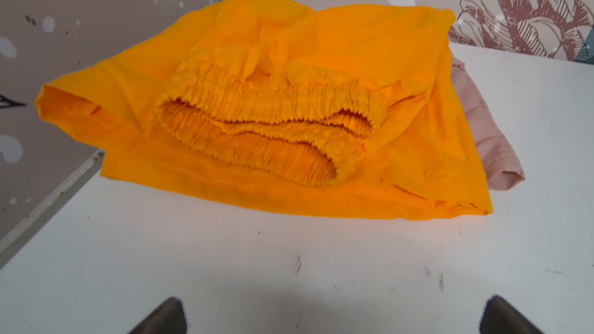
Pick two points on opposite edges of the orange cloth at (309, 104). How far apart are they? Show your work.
Physical size ~ 30.5 cm
Endpoints: (69, 74), (467, 124)
Size in pixels = sqrt((467 - 69)**2 + (124 - 74)**2) = 401 px
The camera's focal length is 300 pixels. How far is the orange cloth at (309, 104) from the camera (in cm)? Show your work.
Distance from the camera = focal length * physical size / size in pixels = 300 * 30.5 / 401 = 22.8 cm
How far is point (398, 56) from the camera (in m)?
0.29
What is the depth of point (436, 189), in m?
0.23
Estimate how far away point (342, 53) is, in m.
0.30
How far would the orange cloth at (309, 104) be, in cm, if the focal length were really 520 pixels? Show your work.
Distance from the camera = focal length * physical size / size in pixels = 520 * 30.5 / 401 = 39.6 cm
